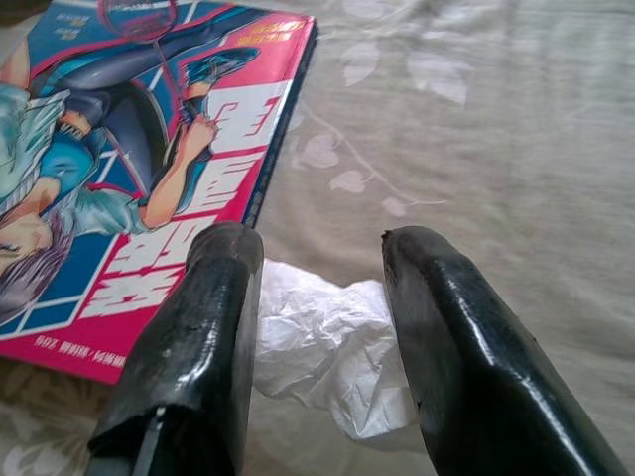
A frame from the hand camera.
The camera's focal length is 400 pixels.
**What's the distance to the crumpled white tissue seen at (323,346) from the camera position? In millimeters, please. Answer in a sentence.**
The crumpled white tissue seen at (323,346) sits 94 millimeters from the camera.

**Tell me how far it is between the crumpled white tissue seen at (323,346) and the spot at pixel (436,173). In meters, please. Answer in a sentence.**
The direct distance between the crumpled white tissue seen at (323,346) and the spot at pixel (436,173) works out to 0.118 meters.

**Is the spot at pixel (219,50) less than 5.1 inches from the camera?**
No.

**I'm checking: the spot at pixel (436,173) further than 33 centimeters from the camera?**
No.

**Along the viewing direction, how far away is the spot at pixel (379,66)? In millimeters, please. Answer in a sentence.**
From where the picture was taken, the spot at pixel (379,66) is about 215 millimeters away.

